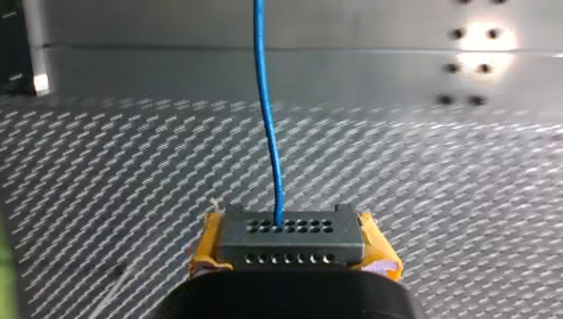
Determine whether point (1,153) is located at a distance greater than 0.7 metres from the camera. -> Nope
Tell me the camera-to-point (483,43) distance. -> 0.372 metres
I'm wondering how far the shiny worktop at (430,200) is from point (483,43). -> 0.162 metres
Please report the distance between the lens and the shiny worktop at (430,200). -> 0.429 metres
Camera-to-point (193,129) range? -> 0.426 metres
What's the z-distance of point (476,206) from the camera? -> 0.427 metres
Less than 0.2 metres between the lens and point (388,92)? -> Nope
